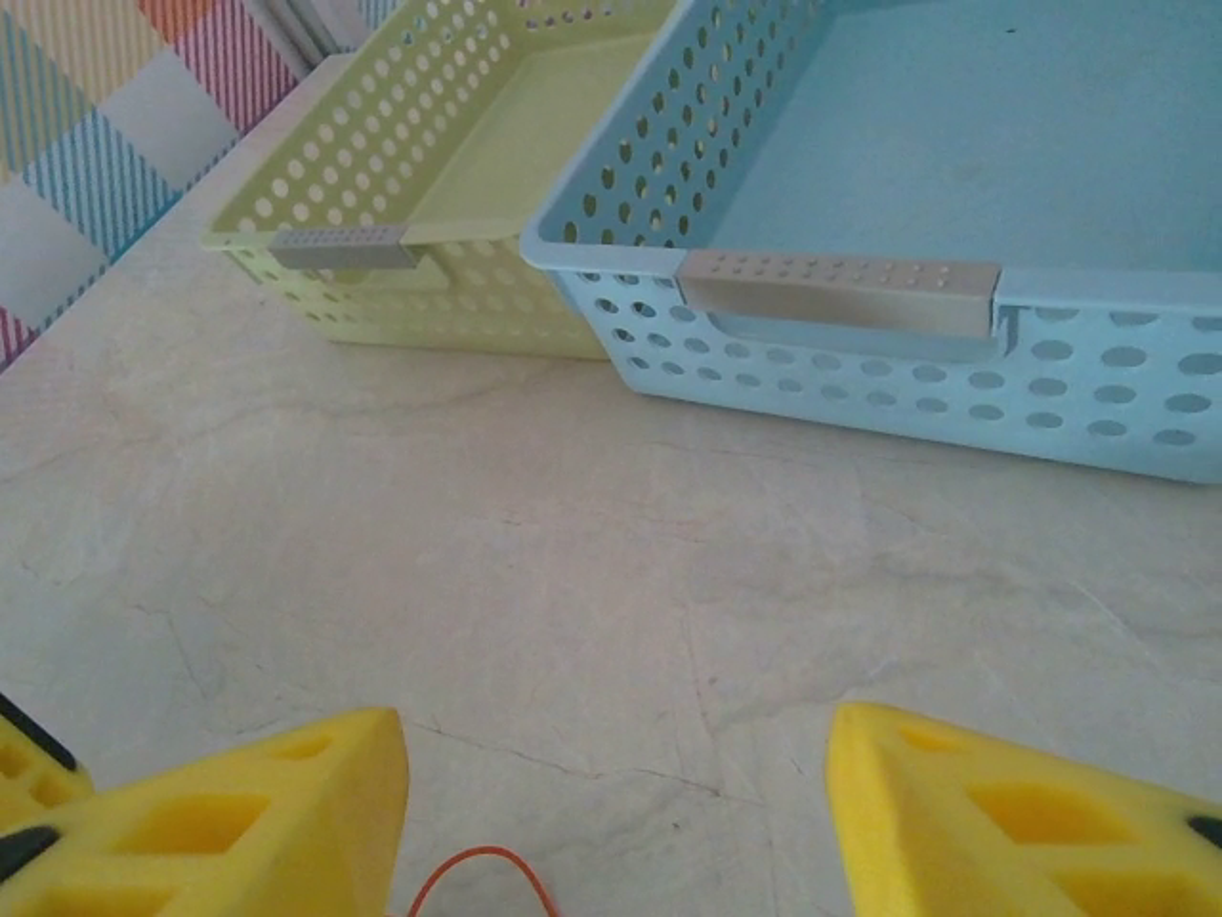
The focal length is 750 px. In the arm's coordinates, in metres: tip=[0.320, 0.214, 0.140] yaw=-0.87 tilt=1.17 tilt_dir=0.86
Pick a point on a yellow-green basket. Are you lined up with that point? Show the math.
Yellow-green basket: at (417, 262)
Spot straight below the gripper: (788, 904)
Error right in the picture ≈ -0.098 m
Error up in the picture ≈ 0.212 m
Picture right, in the arm's axes = (cos(yaw), sin(yaw)) = (cos(-0.87), sin(-0.87)) = (0.645, -0.764)
Picture up, in the arm's axes = (-sin(yaw), cos(yaw)) = (0.764, 0.645)
Move = error right × picture right + error up × picture up = -0.098 × (0.645, -0.764) + 0.212 × (0.764, 0.645) = (0.099, 0.212) m
Target = tip + move = (0.320, 0.214) + (0.099, 0.212) = (0.419, 0.426) m
Length of the move = √(0.099² + 0.212²) = 0.234 m
Lined up (within 0.02 m)? 0.234 ≥ 0.02, so no
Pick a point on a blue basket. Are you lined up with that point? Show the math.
Blue basket: at (909, 218)
Spot straight below the gripper: (788, 904)
Error right in the picture ≈ 0.087 m
Error up in the picture ≈ 0.234 m
Picture right, in the arm's axes = (cos(yaw), sin(yaw)) = (cos(-0.87), sin(-0.87)) = (0.645, -0.764)
Picture up, in the arm's axes = (-sin(yaw), cos(yaw)) = (0.764, 0.645)
Move = error right × picture right + error up × picture up = 0.087 × (0.645, -0.764) + 0.234 × (0.764, 0.645) = (0.235, 0.084) m
Target = tip + move = (0.320, 0.214) + (0.235, 0.084) = (0.555, 0.298) m
Length of the move = √(0.235² + 0.084²) = 0.250 m
Lined up (within 0.02 m)? 0.250 ≥ 0.02, so no
